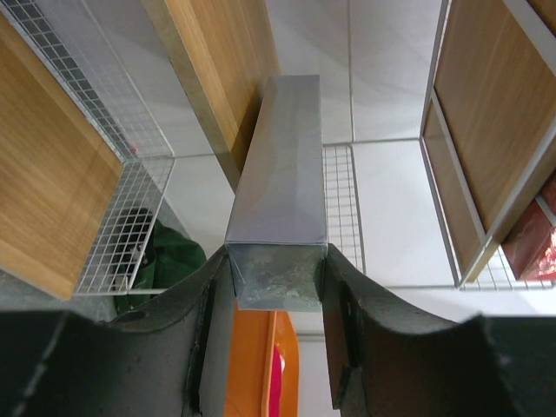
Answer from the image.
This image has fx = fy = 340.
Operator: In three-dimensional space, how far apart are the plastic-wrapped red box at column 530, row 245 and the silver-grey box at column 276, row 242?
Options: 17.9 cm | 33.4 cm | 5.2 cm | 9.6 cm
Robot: 17.9 cm
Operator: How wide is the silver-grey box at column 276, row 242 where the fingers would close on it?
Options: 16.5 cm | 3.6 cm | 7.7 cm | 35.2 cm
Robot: 3.6 cm
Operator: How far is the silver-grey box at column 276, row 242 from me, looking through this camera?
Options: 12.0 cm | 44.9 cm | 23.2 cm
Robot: 12.0 cm
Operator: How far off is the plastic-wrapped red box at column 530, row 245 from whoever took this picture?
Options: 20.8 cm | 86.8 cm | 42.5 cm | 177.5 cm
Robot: 20.8 cm
